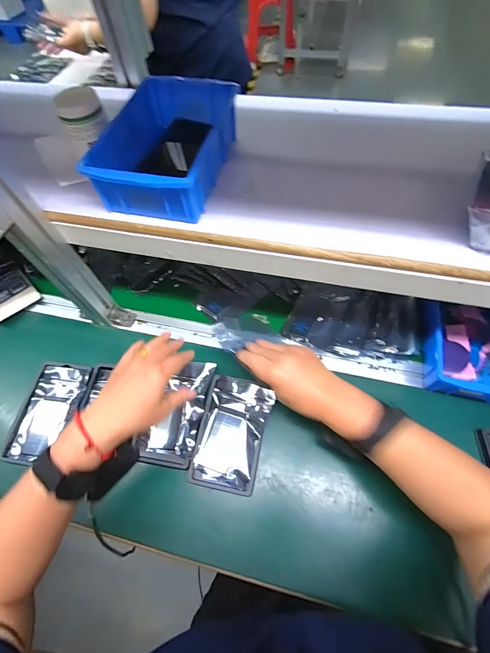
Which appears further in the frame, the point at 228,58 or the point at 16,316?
the point at 228,58

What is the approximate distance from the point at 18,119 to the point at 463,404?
952 millimetres

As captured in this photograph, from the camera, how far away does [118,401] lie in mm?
333

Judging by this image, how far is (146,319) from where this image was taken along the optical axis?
585 mm

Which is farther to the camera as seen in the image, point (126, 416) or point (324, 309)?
point (324, 309)

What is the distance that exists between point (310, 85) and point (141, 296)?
2.556m

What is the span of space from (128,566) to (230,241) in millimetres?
565

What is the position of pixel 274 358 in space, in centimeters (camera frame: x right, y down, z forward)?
(3.6, 3.9, 38.7)

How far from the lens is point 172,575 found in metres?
0.545

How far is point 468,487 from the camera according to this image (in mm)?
318

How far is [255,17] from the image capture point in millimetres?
2118

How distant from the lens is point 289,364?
378 mm

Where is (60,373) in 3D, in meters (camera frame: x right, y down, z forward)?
(-0.309, 0.078, 0.529)

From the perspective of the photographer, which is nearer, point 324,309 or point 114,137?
point 114,137

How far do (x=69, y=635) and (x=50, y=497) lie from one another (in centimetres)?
36.0

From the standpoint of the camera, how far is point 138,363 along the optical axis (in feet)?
1.209

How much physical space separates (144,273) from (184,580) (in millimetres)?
555

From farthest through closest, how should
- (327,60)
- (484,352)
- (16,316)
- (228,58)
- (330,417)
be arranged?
(327,60) → (228,58) → (16,316) → (484,352) → (330,417)

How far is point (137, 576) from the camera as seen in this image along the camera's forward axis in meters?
0.535

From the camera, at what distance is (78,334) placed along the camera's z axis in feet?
1.852

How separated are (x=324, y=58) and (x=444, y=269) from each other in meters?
2.556

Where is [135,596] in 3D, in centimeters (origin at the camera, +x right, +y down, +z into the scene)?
(-18.2, 44.9, 52.4)

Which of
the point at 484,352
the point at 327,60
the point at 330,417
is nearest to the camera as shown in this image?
the point at 330,417
